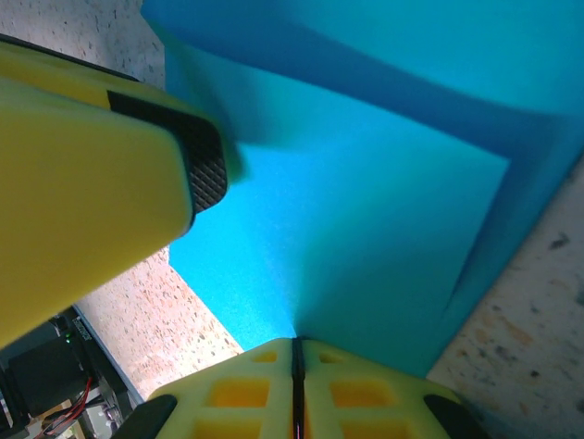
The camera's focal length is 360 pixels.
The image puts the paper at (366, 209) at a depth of 6.3 cm.
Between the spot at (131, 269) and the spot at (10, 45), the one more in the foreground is the spot at (10, 45).
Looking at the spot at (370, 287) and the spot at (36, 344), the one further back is the spot at (36, 344).
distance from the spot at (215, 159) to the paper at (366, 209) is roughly 3.0 cm
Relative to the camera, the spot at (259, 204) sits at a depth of 8.6 cm.
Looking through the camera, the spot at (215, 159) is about 6.9 cm away.
